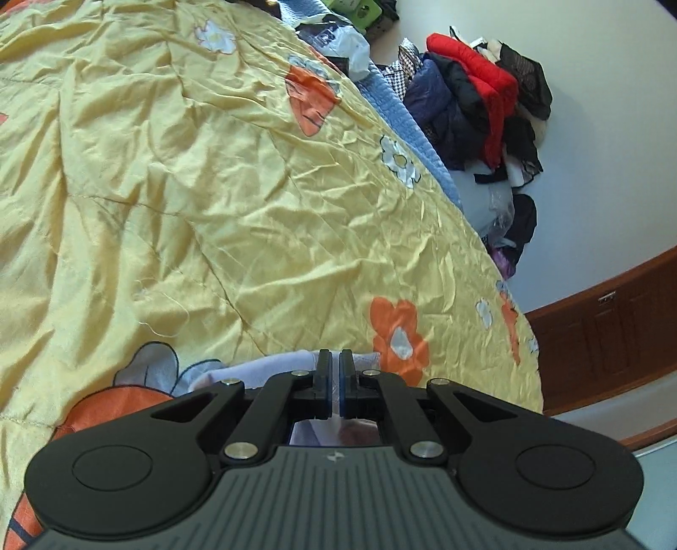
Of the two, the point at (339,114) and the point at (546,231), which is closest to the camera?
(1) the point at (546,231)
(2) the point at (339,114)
2

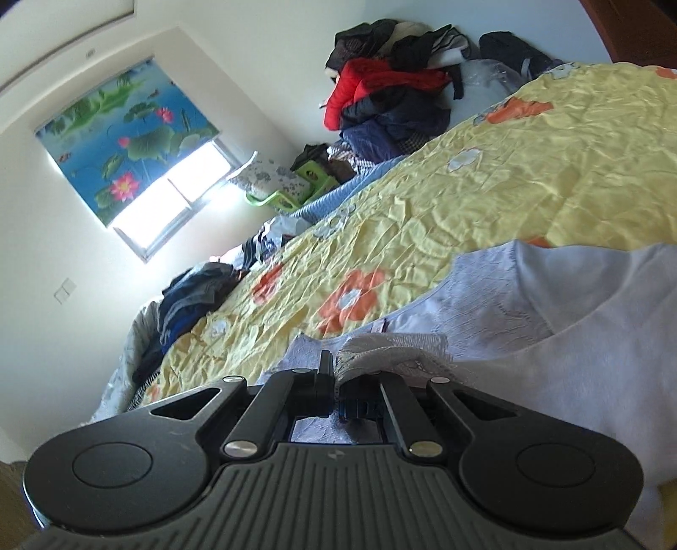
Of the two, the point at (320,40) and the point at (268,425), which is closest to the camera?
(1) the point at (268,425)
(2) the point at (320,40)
1

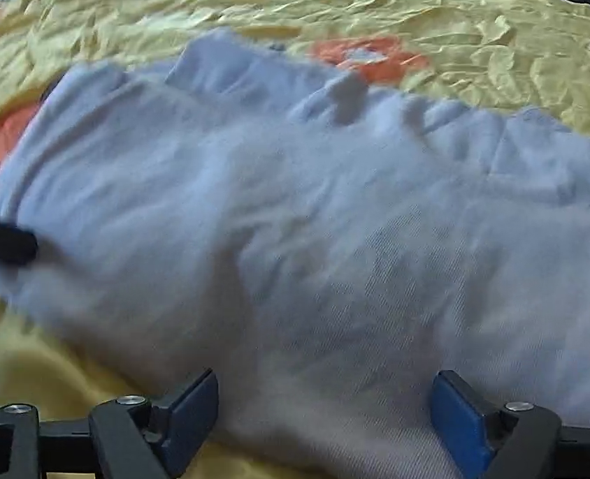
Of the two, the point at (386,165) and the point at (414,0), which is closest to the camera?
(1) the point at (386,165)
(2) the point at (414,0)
1

